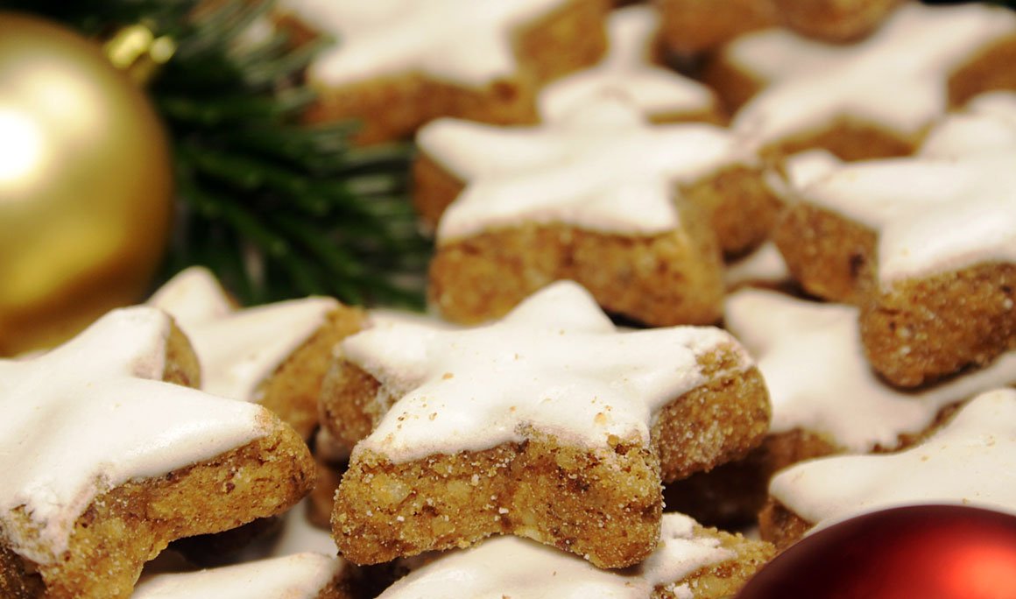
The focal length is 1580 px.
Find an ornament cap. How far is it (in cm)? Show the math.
Position in the image: (138, 51)
Edge pixels: (102, 48), (172, 54)
Size in the image = √((172 - 102)² + (54 - 48)²) = 70 px
True size ≈ 1.0 cm
Depth = focal length × true size / size in the image = 1580 × 1.0 / 70 = 22.6 cm
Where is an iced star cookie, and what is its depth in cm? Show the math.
Position in the image: (537, 431)
Edge pixels: (350, 461), (765, 394)
Size in the image = √((765 - 350)² + (461 - 394)²) = 420 px
True size ≈ 4.4 cm
Depth = focal length × true size / size in the image = 1580 × 4.4 / 420 = 16.6 cm
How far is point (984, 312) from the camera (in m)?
0.182
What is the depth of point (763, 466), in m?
0.188
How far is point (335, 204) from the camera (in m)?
0.247
